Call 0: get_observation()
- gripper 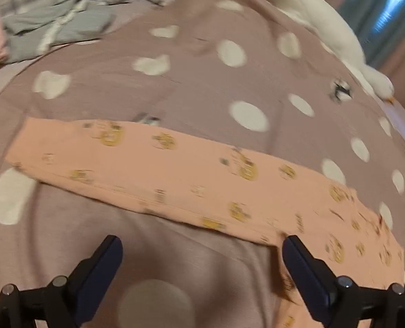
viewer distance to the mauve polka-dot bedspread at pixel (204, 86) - 351mm
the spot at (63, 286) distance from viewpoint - 60mm
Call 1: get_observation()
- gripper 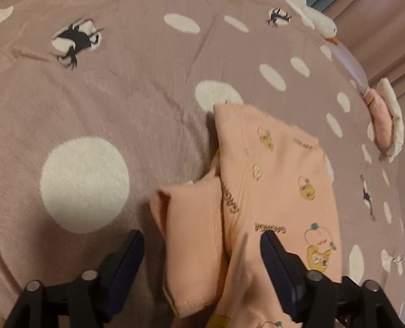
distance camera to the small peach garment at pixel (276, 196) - 172mm
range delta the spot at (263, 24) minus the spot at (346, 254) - 229mm
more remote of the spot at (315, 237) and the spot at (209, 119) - the spot at (209, 119)
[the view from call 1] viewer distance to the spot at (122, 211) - 136mm
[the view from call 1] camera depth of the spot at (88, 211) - 125mm
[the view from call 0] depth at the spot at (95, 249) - 162mm
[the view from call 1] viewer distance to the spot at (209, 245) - 130mm
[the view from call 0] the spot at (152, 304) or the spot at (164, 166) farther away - the spot at (164, 166)
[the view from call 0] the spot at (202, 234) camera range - 204mm
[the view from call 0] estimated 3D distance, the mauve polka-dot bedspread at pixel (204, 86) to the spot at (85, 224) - 286mm
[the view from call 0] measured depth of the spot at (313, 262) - 78mm
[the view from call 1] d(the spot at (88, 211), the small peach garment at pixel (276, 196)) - 148mm
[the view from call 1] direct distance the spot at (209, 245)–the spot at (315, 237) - 111mm
